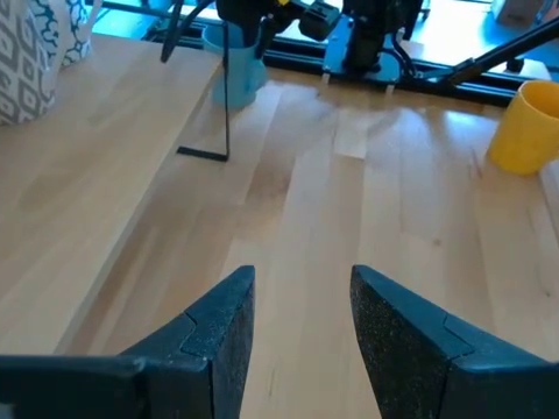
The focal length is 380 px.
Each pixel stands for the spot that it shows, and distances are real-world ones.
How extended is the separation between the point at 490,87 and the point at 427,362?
686mm

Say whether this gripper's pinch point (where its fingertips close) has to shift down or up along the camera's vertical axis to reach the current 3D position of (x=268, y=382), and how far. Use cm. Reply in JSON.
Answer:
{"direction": "down", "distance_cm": 13.2}

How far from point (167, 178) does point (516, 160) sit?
0.46 meters

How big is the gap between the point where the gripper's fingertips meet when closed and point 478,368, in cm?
6.0

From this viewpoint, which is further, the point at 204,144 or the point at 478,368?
the point at 204,144

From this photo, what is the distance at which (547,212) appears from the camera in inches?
19.16

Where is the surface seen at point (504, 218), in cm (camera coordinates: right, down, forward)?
(27.9, 1.1, 47.4)

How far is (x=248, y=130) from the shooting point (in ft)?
1.78

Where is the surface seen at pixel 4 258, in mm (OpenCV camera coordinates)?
(-167, 30, 220)

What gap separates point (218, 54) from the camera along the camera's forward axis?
39.3cm

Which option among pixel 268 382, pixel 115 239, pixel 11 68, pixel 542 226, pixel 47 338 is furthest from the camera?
pixel 542 226

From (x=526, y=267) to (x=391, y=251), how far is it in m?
0.15

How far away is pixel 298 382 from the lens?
331 mm

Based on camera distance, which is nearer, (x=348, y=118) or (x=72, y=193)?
(x=72, y=193)

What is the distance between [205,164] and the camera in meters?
0.49

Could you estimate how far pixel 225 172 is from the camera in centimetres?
48.5

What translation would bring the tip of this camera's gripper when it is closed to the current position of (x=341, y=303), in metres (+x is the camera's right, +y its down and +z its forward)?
(0.056, 0.075, 0.273)

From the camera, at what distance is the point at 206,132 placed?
1.745ft

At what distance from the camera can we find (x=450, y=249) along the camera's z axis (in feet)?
1.43

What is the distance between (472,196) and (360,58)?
0.923 feet

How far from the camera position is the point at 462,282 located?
0.41 metres

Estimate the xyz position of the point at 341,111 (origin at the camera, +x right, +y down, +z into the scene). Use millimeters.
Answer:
(95, -152, 587)

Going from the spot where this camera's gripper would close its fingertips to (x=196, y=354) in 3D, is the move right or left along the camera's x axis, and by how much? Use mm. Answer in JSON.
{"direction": "left", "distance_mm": 19}

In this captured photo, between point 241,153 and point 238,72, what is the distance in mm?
112

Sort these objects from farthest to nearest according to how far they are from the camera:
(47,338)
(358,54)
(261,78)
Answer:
(358,54) > (261,78) > (47,338)

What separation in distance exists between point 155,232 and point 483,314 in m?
0.36

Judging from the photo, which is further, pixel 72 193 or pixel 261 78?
pixel 261 78
